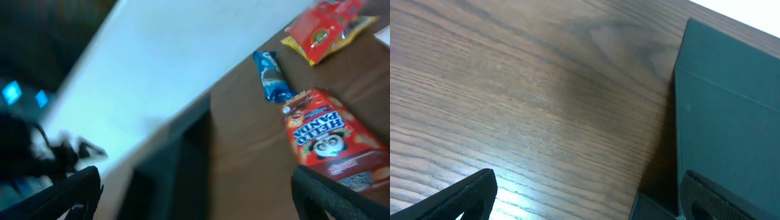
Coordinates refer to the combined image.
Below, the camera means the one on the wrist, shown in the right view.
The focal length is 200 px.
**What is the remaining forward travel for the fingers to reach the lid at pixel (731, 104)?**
17.5 centimeters or so.

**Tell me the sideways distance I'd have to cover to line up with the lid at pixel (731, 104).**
Something like 19.9 centimeters to the right.

